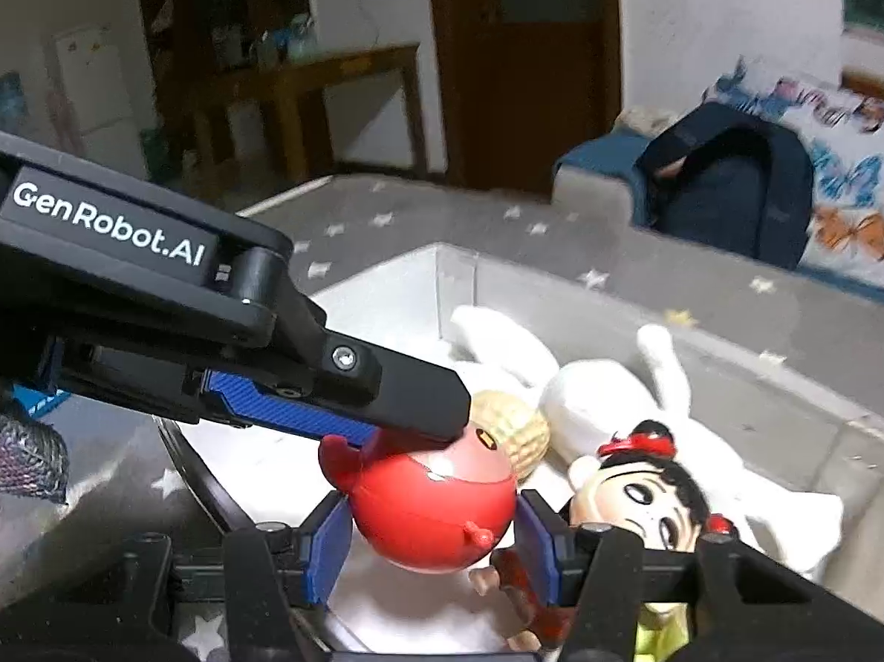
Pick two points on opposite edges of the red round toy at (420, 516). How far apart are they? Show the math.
Physical span ≈ 3.3 cm
Opposite edges: (415, 442), (425, 572)
Span in the image = √((425 − 415)² + (572 − 442)²) = 130 px
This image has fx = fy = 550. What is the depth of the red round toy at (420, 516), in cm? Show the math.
Depth = focal length × physical span ÷ span in the image = 550 × 3.3 ÷ 130 = 14.0 cm
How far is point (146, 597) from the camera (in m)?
0.065
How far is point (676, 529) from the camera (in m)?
0.170
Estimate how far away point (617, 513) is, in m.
0.177
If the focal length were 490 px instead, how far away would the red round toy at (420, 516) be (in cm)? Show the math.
Depth = focal length × physical span ÷ span in the image = 490 × 3.3 ÷ 130 = 12.4 cm
